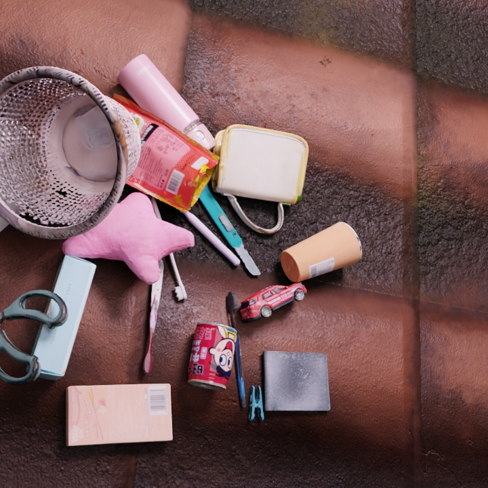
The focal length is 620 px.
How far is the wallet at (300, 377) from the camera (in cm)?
102.6
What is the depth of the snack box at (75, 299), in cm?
91.1
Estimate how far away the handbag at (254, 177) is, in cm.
108.9
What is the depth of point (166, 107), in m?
1.026
